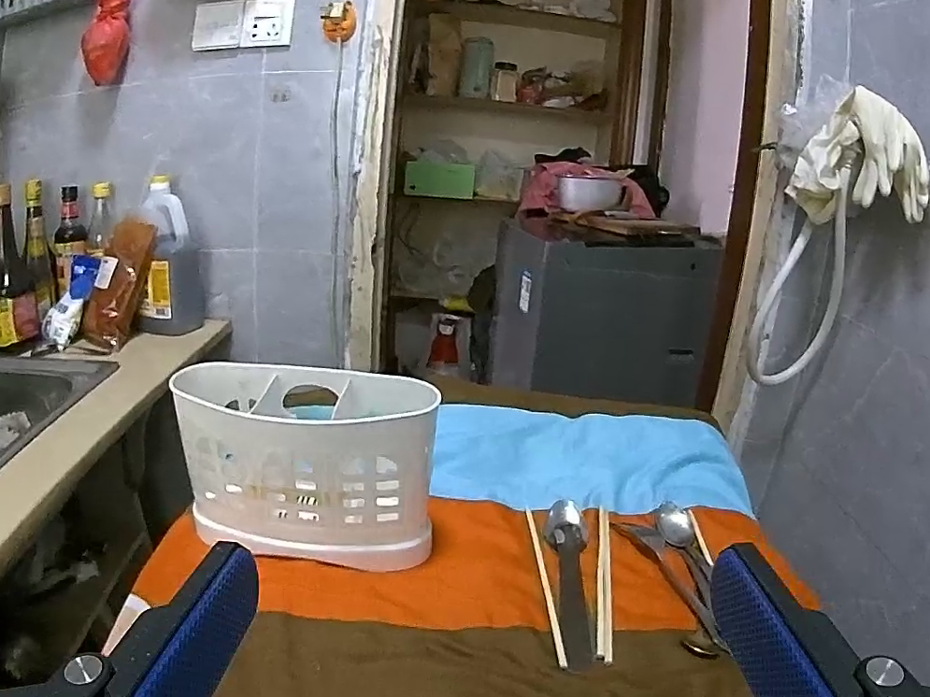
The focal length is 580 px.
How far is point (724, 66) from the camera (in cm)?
131.3
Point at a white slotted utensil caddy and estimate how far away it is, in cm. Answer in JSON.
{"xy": [307, 468], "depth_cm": 35.1}
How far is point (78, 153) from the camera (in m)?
0.76
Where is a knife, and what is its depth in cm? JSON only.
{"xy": [570, 580], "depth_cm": 39.9}
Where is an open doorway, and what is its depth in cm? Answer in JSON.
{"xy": [570, 131], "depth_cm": 206.2}
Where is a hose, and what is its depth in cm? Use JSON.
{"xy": [849, 169], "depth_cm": 71.0}
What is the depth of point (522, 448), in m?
0.56
